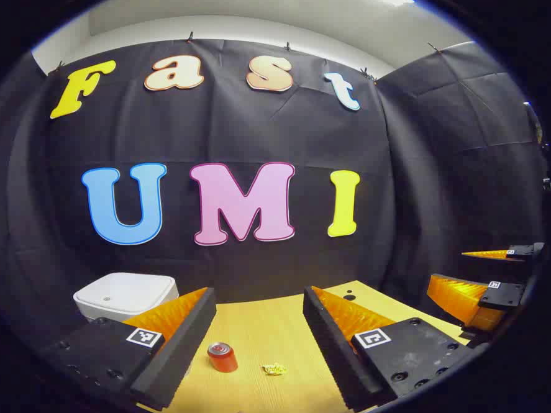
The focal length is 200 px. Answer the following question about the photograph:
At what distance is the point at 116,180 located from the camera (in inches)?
20.65

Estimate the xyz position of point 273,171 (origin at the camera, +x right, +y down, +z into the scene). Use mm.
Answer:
(-8, -139, 680)

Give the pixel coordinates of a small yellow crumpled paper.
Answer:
(274, 369)

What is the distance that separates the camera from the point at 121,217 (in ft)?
1.795

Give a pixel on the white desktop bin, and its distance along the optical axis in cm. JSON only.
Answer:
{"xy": [125, 294], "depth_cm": 28.5}

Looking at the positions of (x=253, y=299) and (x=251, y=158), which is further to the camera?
(x=253, y=299)

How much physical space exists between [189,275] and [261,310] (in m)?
0.323

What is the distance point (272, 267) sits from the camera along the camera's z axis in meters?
0.735

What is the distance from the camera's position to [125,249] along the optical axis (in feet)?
1.864

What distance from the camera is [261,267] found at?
0.724 m

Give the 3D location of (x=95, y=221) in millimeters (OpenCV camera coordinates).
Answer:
(-649, 64, 503)

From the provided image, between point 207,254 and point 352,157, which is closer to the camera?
point 207,254

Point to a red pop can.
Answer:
(222,357)

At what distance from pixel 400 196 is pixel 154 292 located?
1026 millimetres

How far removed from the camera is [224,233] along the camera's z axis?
66.4cm

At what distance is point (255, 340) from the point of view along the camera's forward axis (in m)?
0.502

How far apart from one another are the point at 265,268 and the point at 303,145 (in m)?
0.551

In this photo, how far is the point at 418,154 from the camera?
73.5 centimetres

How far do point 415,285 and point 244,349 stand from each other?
0.797 meters
